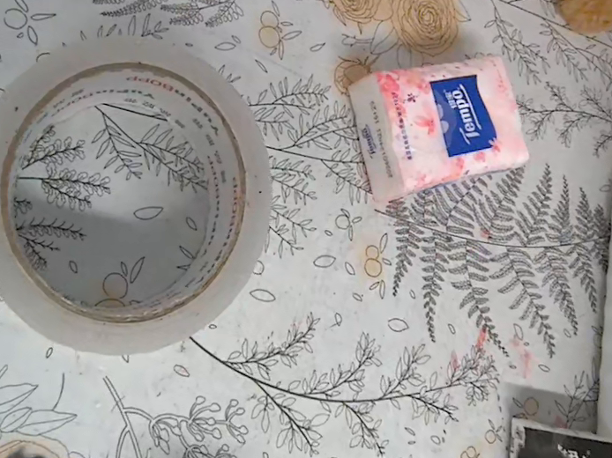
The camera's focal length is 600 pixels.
1. Quick question, how long is the pink packet at (435, 114)?
Roughly 7.7 centimetres
2. how far is the tape roll at (117, 162) from the pink packet at (435, 114) in real life
Roughly 13.7 centimetres
3. What's the z-distance of the pink packet at (435, 114) from the camera?
Roughly 26.3 centimetres
4. Could you tell me whether the pink packet at (435, 114) would fit into a gap 2.9 centimetres wide? Yes or no?
No
5. Can you tell how far the tape roll is from the camera?
Roughly 23.9 centimetres
